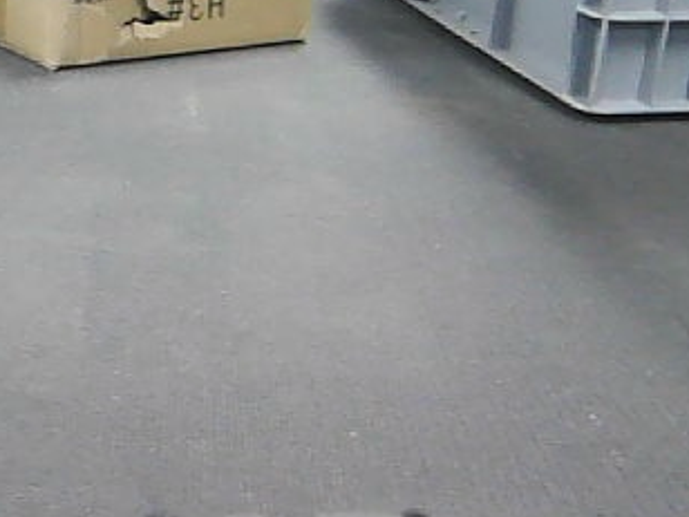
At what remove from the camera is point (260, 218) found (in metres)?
0.595

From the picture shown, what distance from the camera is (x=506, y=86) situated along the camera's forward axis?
0.864 metres

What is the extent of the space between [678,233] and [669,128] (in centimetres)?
18.7

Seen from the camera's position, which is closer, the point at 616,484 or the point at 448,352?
the point at 616,484

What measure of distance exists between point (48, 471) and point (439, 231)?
11.16 inches

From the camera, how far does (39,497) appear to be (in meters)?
0.358

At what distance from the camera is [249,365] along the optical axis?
448 mm

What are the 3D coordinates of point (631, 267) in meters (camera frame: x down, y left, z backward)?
(0.005, -0.143, -0.563)

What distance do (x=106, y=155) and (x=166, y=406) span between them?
0.292m

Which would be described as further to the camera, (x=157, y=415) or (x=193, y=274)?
(x=193, y=274)

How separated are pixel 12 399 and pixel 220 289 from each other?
0.127 m

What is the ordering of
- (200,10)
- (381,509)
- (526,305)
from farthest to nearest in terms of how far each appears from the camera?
(200,10) > (526,305) > (381,509)

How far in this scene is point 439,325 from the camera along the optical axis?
491mm

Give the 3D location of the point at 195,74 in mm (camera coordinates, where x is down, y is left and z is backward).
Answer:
(-142, 114, -852)

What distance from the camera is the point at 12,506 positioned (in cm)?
35.4

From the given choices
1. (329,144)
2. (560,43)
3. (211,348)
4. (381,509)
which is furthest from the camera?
(560,43)

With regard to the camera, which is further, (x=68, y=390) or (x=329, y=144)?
(x=329, y=144)

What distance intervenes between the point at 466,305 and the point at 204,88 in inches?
14.66

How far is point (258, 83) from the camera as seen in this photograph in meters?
0.836

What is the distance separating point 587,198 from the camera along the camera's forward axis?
0.653 metres

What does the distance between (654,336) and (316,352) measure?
0.493 feet

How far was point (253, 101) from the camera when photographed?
2.601ft

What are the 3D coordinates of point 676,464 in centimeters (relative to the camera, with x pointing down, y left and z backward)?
(7.4, -11.8, -40.2)
